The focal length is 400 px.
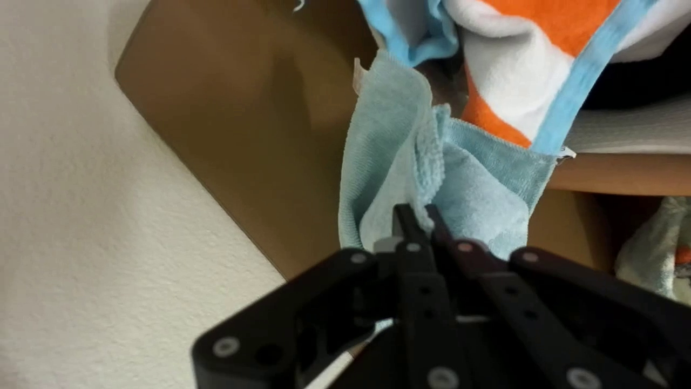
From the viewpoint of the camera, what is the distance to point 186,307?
12.76 inches

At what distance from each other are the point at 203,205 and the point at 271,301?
1.060 ft

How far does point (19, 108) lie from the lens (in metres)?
0.32

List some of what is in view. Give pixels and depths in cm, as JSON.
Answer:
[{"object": "light-blue cloth", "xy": [402, 156], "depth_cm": 17.2}]

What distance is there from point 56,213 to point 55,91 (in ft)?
0.42

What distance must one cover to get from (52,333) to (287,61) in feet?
0.89

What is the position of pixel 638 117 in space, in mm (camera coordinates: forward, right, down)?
(405, 296, -80)

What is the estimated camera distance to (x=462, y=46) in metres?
0.33

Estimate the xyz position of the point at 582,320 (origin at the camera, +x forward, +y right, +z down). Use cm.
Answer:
(10.8, 6.3, 3.4)

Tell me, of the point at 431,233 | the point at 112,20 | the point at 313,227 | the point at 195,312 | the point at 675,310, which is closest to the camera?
the point at 675,310

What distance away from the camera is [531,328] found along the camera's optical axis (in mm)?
85

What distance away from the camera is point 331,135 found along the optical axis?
1.163 feet

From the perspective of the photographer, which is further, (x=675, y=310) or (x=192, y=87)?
(x=192, y=87)

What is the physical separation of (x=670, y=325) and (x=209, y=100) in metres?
0.36

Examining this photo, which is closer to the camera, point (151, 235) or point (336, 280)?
point (336, 280)

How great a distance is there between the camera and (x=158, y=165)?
0.39 metres

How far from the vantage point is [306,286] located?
107 mm

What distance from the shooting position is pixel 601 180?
0.31m
